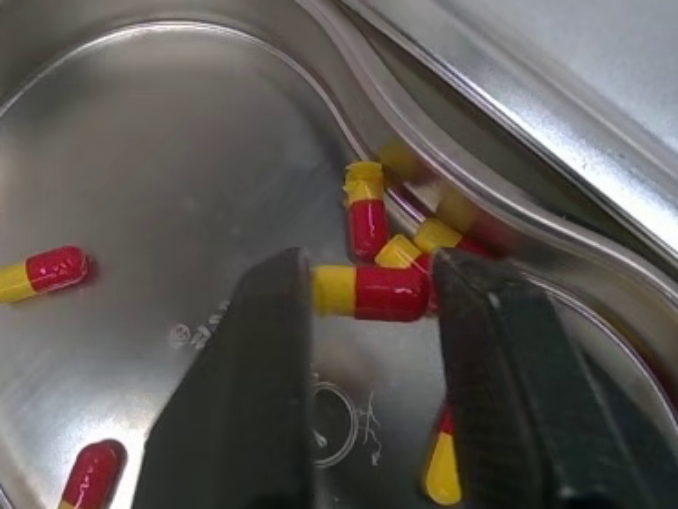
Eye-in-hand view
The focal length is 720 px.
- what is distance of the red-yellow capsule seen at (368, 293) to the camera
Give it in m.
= 0.109
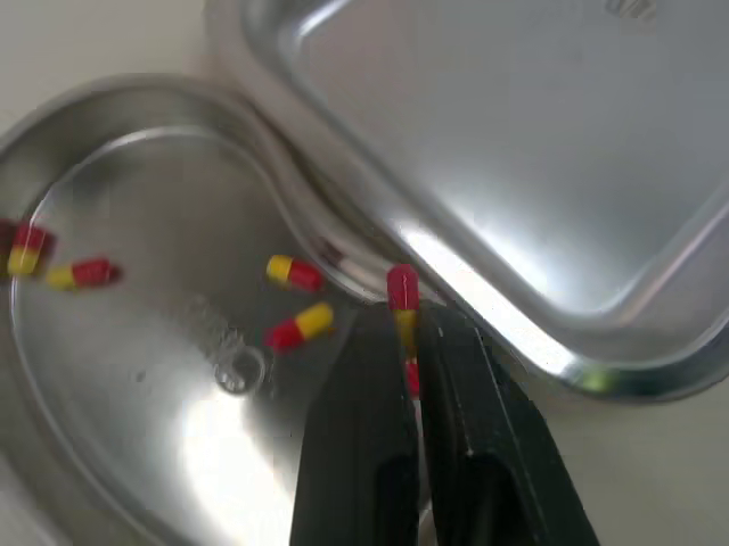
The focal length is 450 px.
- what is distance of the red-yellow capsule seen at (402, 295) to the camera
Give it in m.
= 0.096
